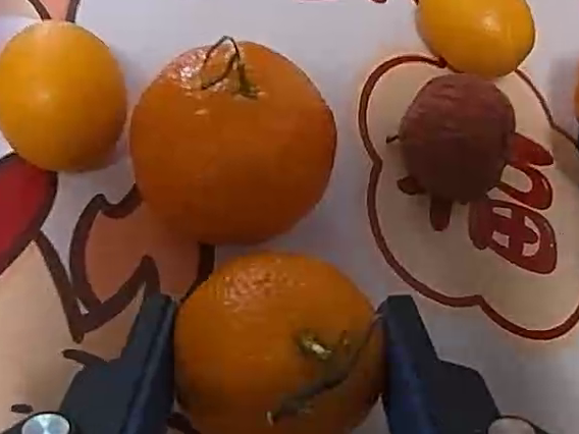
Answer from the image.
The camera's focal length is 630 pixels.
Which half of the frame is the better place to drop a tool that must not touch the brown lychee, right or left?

left

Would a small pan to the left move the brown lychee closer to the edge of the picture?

yes

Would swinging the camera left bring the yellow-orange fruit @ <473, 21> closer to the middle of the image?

no

